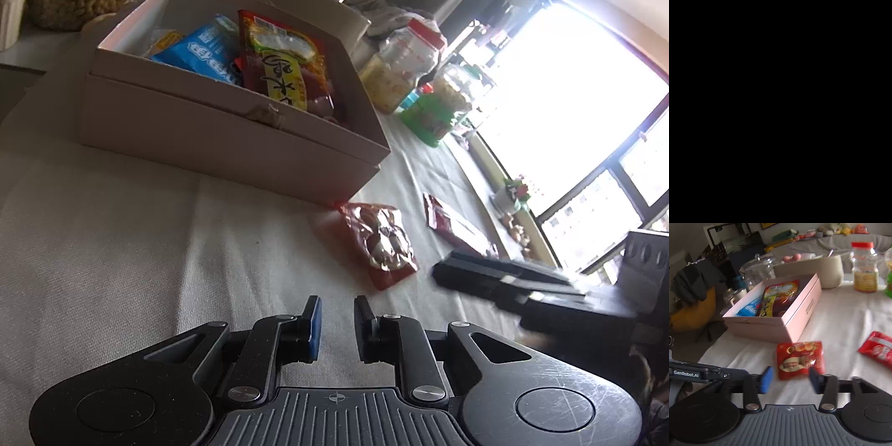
real distance the red-capped jar at pixel 865,272 to the yellow chair at pixel 694,312 (cm)	166.5
depth margin the yellow chair at pixel 694,312 over the red snack packet at pixel 800,358 (cm)	112.1
est. distance the blue packet at pixel 751,309 to the longer red packet at pixel 891,358 (cm)	30.5
point-to-point distance the red snack packet at pixel 800,358–the beige container at pixel 816,269 (cm)	27.2
the pink box at pixel 800,319–the red-yellow packet at pixel 778,297 distance (cm)	7.5
camera-to-blue packet at pixel 751,309 distance (cm)	30.5
